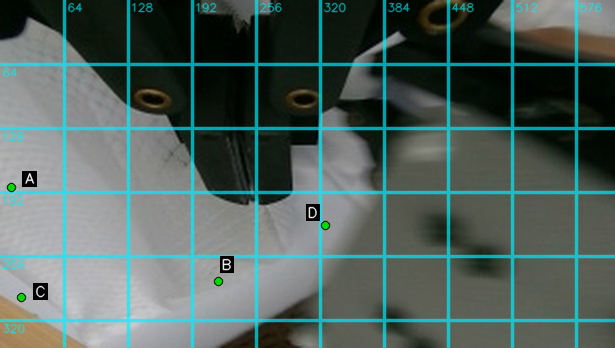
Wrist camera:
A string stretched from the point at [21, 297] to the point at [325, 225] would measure 9.1in.
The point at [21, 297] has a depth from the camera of 12.1in.
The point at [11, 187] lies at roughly 10.2in from the camera.
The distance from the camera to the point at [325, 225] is 11.8in.
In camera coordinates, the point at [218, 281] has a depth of 12.4in.
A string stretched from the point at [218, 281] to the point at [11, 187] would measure 5.8in.
